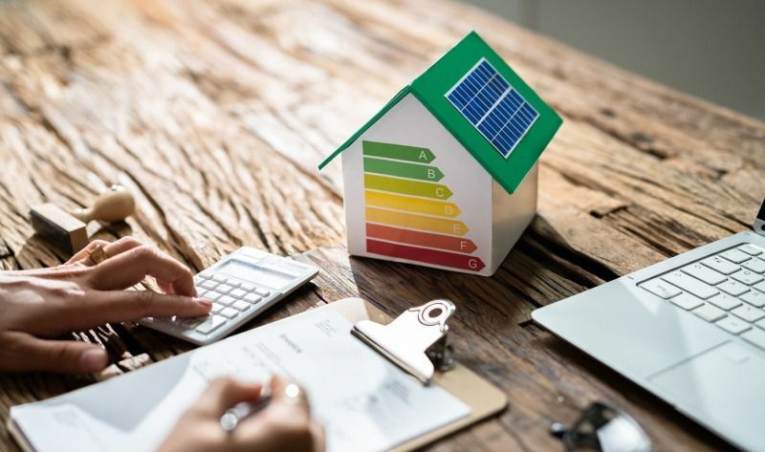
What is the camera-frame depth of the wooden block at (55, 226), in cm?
101.2
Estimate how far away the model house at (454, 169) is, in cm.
89.5
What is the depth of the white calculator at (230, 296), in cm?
85.4
